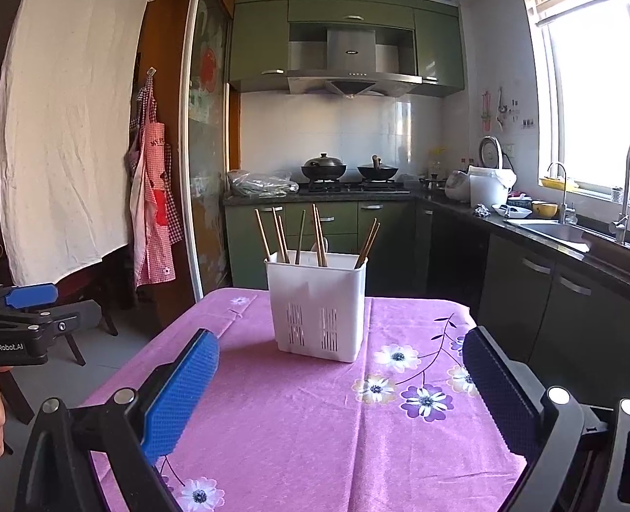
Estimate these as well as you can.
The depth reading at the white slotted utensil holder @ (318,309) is 42.9 cm.
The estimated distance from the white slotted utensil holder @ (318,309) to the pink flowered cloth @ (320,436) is 18.1 cm.
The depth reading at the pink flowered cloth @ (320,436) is 31.1 cm.
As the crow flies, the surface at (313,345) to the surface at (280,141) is 213.2 cm.
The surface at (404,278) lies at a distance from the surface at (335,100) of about 151.3 cm.
